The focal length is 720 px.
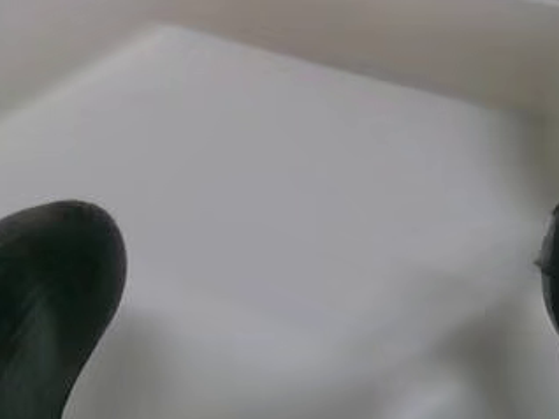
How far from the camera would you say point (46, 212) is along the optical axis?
92 mm

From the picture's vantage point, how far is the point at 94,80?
0.156 meters

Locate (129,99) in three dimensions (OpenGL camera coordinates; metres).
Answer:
(-0.033, 0.024, -0.153)

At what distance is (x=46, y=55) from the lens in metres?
0.159

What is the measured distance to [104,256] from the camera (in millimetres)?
94

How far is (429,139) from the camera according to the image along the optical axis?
0.137 m

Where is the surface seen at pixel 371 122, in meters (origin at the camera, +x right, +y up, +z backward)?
(0.018, 0.018, -0.142)

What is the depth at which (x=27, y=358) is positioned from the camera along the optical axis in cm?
7.2

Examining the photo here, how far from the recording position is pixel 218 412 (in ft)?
0.372

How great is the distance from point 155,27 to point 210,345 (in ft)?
0.255

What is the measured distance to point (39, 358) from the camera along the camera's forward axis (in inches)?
2.93

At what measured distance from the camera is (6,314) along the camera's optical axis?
0.069 meters

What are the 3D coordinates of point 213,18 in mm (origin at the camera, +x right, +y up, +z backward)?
(-15, 43, -159)

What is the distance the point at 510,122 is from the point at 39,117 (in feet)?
0.318
